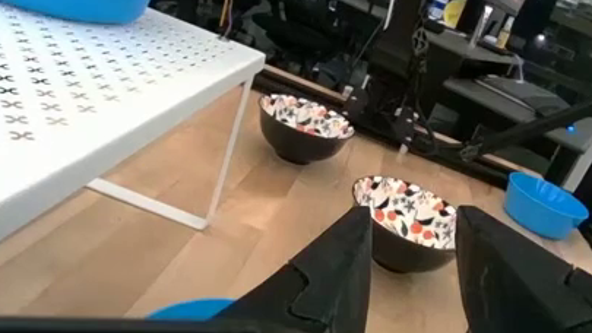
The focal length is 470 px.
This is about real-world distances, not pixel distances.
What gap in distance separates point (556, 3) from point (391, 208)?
111.81 inches

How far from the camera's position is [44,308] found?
0.297m

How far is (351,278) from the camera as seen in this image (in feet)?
0.242

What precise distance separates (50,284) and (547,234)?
58.2cm

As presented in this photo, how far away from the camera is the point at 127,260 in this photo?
0.352 meters

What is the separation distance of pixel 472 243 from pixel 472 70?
1255 mm

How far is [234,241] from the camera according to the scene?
407mm

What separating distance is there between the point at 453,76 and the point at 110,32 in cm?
102.8

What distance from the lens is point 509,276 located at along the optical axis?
6.9cm

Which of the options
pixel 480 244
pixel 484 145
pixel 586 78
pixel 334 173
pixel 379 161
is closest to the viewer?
pixel 480 244

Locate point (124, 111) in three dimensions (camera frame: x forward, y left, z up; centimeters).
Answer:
(19.6, 6.6, 2.2)

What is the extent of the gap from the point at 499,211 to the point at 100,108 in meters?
0.601

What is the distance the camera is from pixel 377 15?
120.0 cm

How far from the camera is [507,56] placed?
1.485 metres

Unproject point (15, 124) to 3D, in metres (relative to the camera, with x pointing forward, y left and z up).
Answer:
(0.162, 0.088, 0.014)

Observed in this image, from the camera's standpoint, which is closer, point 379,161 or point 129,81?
point 129,81

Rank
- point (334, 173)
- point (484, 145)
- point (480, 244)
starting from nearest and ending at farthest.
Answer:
point (480, 244) < point (334, 173) < point (484, 145)

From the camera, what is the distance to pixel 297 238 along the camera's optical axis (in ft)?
1.441

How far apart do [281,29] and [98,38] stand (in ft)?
8.942

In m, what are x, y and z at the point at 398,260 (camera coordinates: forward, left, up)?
(0.401, -0.088, -0.081)

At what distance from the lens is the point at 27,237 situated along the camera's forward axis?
0.343 m

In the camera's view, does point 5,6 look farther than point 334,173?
No

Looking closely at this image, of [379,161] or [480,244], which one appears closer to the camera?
[480,244]
